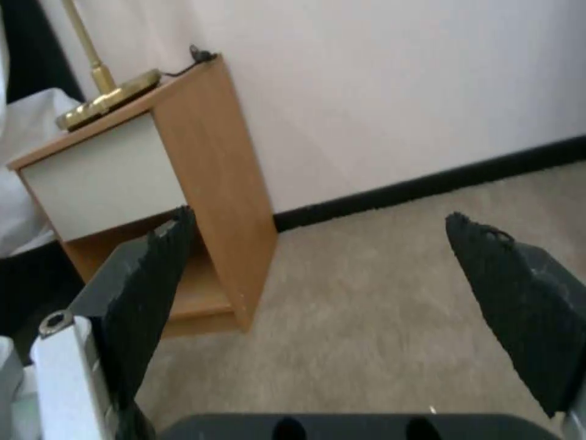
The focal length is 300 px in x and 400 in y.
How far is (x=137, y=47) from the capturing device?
33.07 inches

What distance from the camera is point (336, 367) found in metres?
0.587

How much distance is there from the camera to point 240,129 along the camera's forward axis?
0.845m

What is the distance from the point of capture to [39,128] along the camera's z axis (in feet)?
2.636

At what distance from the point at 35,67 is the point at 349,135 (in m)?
0.916

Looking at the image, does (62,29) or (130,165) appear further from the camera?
(62,29)

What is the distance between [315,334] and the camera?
0.657 meters

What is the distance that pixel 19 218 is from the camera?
2.234 ft

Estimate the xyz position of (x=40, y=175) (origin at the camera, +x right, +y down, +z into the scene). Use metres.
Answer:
(-0.538, -0.072, 0.630)

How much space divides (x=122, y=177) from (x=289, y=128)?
0.450m

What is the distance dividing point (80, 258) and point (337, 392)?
672mm

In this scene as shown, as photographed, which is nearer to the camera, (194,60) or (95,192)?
(95,192)

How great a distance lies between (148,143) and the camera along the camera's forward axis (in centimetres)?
55.1

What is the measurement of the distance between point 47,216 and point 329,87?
0.726m

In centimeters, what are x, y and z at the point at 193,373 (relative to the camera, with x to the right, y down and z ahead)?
(-23.5, 27.1, 69.9)

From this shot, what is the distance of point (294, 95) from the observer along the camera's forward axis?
0.825m

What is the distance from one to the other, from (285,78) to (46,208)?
61.9 centimetres

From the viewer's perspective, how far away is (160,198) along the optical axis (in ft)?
1.981

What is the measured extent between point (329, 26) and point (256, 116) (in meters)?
0.273

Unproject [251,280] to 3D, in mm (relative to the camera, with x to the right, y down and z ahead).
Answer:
(-112, 119, 792)

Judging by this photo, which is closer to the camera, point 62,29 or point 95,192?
point 95,192
